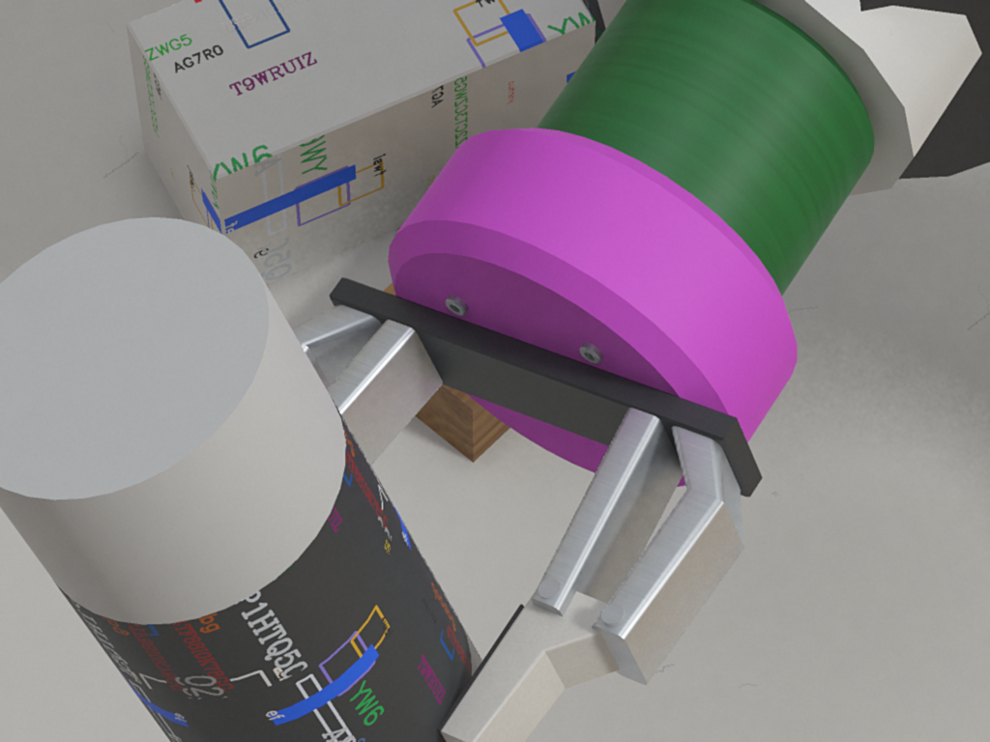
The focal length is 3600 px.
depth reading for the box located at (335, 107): 41.2 inches.
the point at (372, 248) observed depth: 43.4 inches.
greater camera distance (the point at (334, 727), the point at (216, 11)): The point at (216, 11).
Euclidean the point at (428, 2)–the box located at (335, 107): 1.8 inches.
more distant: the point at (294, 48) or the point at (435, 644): The point at (294, 48).
